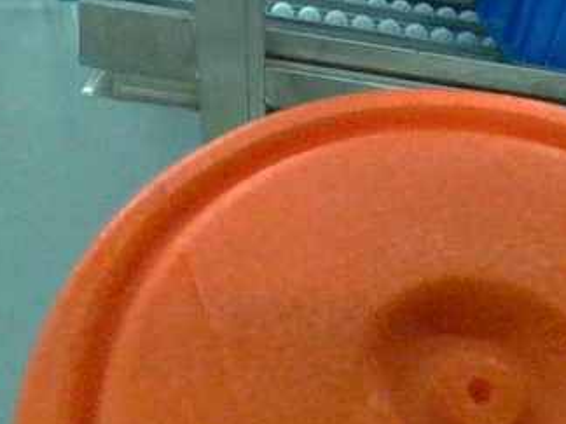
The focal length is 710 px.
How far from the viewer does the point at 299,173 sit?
0.270 ft

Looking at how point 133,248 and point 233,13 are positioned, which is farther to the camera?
point 233,13

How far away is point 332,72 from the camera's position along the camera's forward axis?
0.72 metres

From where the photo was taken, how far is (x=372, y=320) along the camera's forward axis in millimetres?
74

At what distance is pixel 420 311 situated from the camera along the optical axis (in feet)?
0.24

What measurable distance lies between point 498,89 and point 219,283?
2.255 ft

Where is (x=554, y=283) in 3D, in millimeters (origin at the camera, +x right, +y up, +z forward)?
(29, -8, 74)

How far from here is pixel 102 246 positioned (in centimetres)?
8.0

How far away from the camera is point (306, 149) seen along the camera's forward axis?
0.08 m

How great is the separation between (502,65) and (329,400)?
72.9 centimetres

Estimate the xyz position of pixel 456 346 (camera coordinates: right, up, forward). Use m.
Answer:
(0.018, -0.014, 0.074)

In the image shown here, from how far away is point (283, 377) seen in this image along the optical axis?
2.83 inches

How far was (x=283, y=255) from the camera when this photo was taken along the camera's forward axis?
3.04 inches

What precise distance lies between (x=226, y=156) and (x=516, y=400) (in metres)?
0.04

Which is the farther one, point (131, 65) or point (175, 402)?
point (131, 65)

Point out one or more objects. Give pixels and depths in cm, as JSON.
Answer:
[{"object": "capacitor", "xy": [455, 395], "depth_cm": 7.1}]

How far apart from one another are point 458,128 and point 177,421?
0.05m

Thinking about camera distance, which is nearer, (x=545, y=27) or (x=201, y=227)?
(x=201, y=227)
